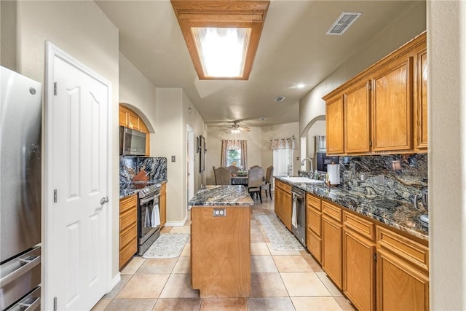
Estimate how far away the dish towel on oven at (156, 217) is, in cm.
310.5
